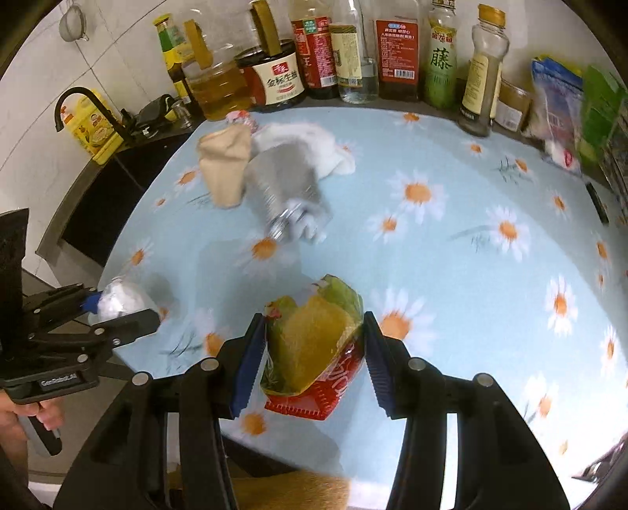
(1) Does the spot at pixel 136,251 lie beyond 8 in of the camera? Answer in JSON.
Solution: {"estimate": true}
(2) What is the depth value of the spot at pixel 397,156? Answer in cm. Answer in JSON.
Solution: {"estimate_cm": 25}
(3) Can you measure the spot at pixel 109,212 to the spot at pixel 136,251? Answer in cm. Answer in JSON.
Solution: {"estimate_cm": 49}
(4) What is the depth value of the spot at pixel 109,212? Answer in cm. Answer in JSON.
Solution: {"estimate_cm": 53}
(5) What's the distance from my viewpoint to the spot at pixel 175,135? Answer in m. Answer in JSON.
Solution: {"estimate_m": 0.40}
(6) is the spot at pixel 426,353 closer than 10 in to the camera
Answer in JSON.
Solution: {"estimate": true}
